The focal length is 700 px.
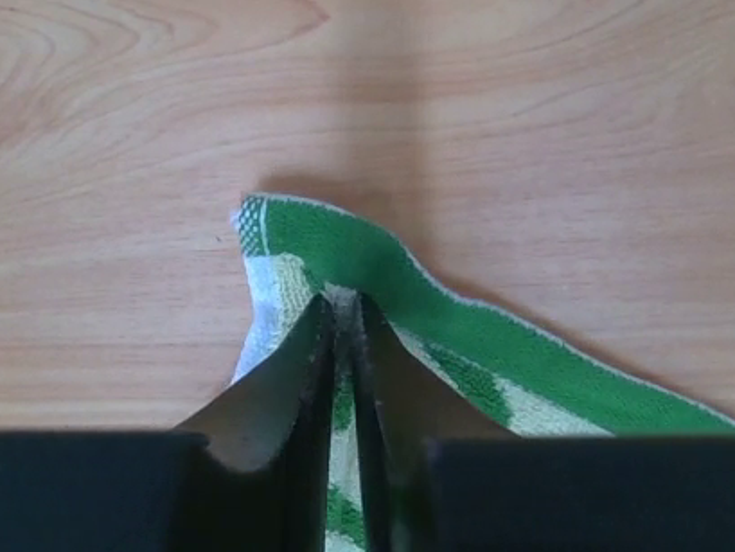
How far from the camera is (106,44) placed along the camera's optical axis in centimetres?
13.6

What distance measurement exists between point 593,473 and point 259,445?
0.050m

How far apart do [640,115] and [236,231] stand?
0.086 m

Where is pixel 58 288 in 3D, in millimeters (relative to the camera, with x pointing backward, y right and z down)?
(-154, -69, 3)

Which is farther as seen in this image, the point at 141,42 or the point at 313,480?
the point at 141,42

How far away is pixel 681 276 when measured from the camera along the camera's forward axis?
14.8 cm

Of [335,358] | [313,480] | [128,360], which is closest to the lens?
[313,480]

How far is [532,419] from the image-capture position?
157 millimetres

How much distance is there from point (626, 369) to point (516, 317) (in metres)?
0.028

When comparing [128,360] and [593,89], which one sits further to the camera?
[128,360]

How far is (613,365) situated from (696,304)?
2.2cm

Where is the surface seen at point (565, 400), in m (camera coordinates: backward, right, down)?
(-0.156, 0.043, 0.027)

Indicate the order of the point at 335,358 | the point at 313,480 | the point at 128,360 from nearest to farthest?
the point at 313,480 < the point at 335,358 < the point at 128,360

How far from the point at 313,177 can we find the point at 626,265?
0.068 metres

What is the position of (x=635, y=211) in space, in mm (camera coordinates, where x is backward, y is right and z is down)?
(-144, 55, -13)

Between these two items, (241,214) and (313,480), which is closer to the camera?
(313,480)

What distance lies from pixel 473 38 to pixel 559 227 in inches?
1.68

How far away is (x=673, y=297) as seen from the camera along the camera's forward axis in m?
0.150

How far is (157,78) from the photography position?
138 mm

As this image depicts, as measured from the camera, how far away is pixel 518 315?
5.99 inches

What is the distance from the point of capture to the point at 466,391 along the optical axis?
0.508 ft

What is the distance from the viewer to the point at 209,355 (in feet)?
0.519

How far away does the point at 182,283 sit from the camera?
15.3cm
